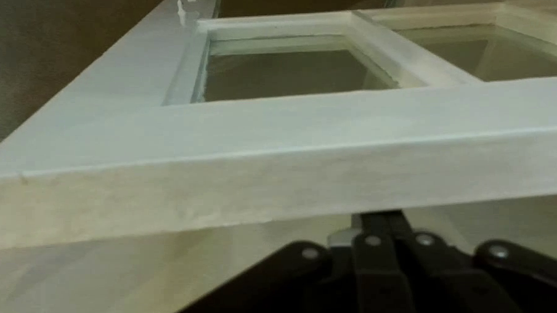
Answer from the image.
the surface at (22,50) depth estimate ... 41.6 in.
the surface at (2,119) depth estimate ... 44.3 in.
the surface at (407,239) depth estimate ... 5.0 in.
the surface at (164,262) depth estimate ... 16.8 in.
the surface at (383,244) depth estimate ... 4.9 in.
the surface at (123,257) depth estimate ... 18.1 in.
